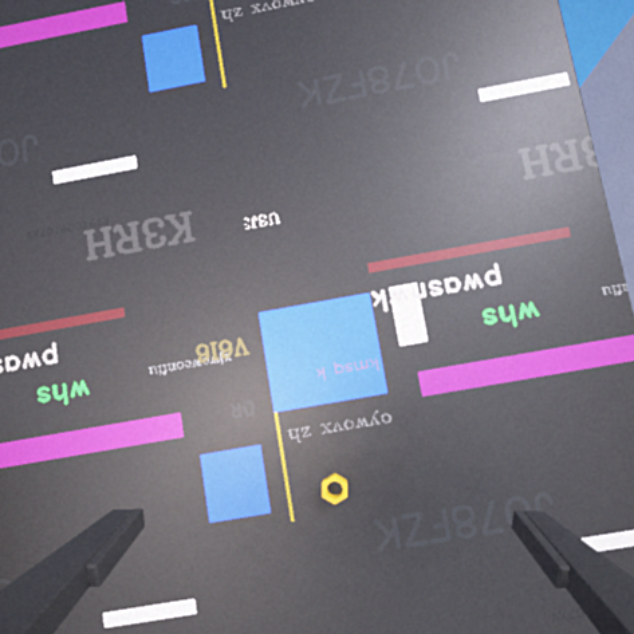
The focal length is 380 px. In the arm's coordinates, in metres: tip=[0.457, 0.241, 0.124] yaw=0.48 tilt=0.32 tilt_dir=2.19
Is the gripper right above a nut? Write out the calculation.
Nut: at (331, 496)
Where the gripper would land: (335, 476)
Error right in the image ≈ -0.002 m
Error up in the image ≈ -0.008 m
Image right, in the arm's axes = (cos(yaw), sin(yaw)) = (cos(0.48), sin(0.48)) = (0.887, 0.462)
Image up, in the arm's axes = (-sin(yaw), cos(yaw)) = (-0.462, 0.887)
Move = error right * image right + error up * image up = -0.002 * (0.887, 0.462) + (-0.008) * (-0.462, 0.887) = (0.002, -0.008) m
Goal = tip + move = (0.457, 0.241) + (0.002, -0.008) = (0.459, 0.233) m
Distance to move = sqrt(0.002^2 + (-0.008)^2) = 0.008 m
Lined up (within 0.02 m)? 0.008 < 0.02, so yes
